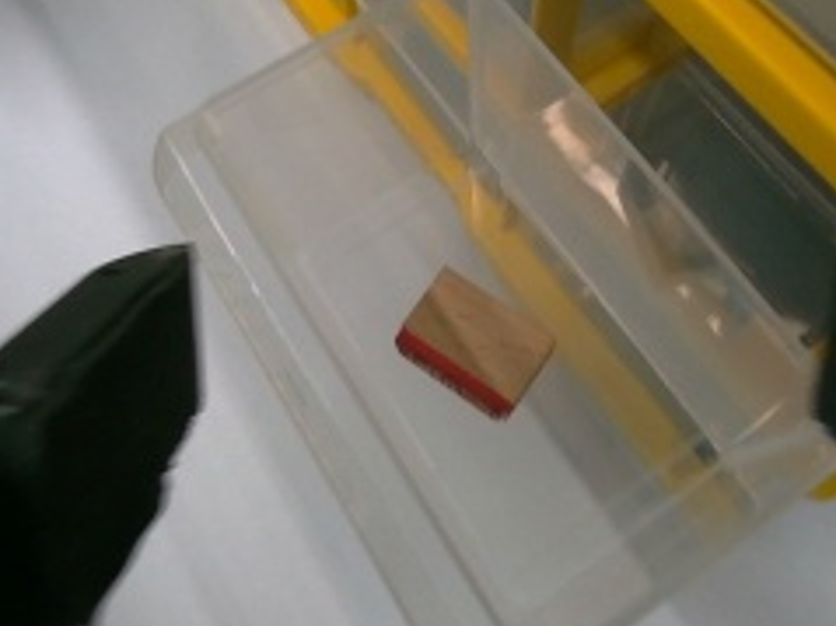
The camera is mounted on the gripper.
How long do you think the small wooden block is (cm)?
3cm
